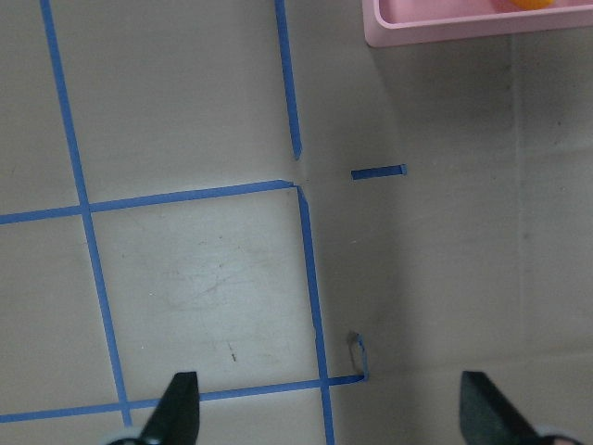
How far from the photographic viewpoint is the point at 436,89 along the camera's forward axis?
456mm

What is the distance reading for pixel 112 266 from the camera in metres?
0.496

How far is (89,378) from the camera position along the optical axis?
52.9 centimetres

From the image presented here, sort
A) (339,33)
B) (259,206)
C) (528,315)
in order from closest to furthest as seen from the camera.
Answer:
(339,33)
(259,206)
(528,315)

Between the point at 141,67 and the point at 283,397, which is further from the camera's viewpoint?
the point at 283,397

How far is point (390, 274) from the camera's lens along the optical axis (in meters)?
0.507

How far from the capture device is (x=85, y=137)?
462 mm

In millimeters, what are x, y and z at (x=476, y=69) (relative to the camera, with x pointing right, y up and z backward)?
(180, 159, -452)

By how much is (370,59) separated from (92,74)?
28.7cm

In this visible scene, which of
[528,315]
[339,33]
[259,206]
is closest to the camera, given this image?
[339,33]

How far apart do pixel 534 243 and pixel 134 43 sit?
489 millimetres

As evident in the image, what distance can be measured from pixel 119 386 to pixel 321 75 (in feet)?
1.429

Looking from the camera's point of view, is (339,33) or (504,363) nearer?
(339,33)

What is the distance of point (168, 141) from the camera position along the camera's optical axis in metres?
0.465

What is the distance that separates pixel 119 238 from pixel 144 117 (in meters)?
0.139

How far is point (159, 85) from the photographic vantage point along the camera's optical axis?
1.478 feet

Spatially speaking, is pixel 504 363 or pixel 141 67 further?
pixel 504 363

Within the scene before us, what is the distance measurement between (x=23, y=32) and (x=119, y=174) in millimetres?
166

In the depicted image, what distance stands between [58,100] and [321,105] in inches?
10.82

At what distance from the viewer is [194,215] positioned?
0.484 meters

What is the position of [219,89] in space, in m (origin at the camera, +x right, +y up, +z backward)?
(-0.089, 0.138, -0.452)

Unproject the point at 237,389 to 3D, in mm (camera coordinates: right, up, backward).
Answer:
(-82, -207, -533)

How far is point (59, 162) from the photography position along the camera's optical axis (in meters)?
0.468
